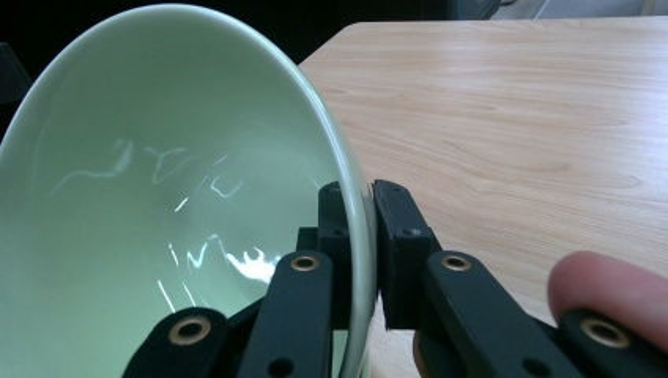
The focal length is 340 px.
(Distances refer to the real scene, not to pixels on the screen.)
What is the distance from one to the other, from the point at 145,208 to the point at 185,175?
0.088 feet

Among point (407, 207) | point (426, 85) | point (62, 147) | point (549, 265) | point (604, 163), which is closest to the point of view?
point (407, 207)

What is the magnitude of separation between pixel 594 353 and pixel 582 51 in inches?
15.61

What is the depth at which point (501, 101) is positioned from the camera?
1.068 ft

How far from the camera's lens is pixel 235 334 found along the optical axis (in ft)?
0.208

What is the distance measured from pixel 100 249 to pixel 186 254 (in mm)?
41

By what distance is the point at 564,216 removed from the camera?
0.226 meters

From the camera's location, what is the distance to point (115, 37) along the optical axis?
119 mm

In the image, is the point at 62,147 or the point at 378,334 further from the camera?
the point at 378,334

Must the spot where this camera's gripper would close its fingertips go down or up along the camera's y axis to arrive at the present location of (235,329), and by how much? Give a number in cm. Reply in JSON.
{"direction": "down", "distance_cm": 2.0}

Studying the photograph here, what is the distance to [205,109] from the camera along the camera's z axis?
0.164 m

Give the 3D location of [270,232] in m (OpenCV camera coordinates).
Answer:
(-0.031, 0.022, 0.171)

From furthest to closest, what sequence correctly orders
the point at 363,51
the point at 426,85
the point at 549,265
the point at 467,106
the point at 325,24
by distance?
1. the point at 325,24
2. the point at 363,51
3. the point at 426,85
4. the point at 467,106
5. the point at 549,265

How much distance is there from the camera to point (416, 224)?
8.0 cm

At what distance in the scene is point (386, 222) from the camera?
82 mm

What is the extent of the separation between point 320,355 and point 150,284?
0.157 meters

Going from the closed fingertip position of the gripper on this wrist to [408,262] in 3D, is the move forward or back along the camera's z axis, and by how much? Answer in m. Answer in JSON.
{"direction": "back", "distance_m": 0.038}

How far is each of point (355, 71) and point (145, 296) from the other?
370mm

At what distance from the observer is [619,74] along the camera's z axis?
0.305m

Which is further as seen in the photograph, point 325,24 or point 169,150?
point 325,24

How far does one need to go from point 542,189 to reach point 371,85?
23.6 centimetres

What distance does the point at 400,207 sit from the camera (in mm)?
89

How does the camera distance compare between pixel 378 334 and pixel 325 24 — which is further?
pixel 325 24

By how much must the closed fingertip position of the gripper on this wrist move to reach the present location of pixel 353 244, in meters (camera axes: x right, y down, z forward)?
(-0.004, 0.006, -0.034)

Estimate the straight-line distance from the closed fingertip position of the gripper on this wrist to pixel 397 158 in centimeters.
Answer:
20.9

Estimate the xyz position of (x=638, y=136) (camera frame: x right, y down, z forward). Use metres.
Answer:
(0.228, -0.039, 0.254)

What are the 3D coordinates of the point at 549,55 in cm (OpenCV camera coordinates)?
(22.6, -13.9, 35.6)
